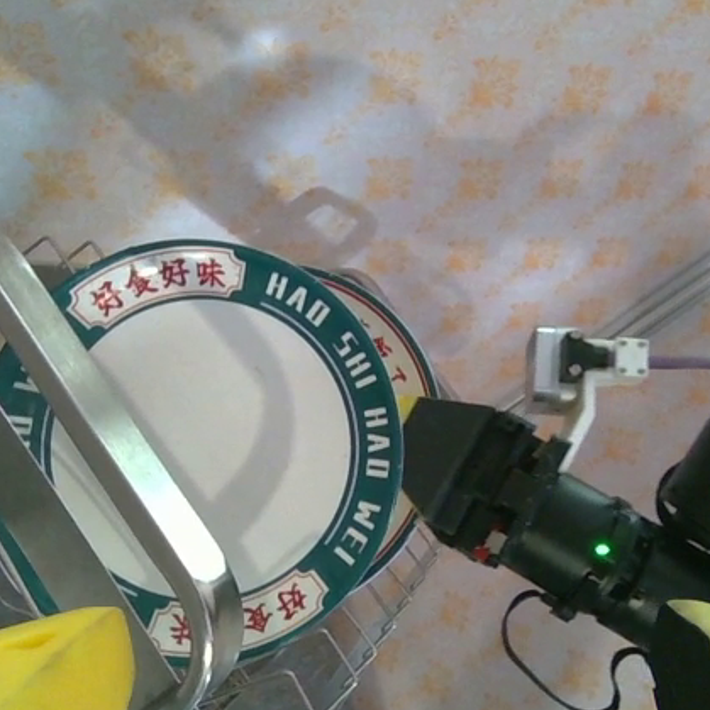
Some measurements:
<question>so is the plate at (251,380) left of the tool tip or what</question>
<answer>yep</answer>
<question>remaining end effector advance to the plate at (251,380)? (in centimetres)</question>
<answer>19.7 cm or so.</answer>
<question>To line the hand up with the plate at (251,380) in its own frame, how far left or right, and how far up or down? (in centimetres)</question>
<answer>Move 6.1 cm left and 5.2 cm down.</answer>
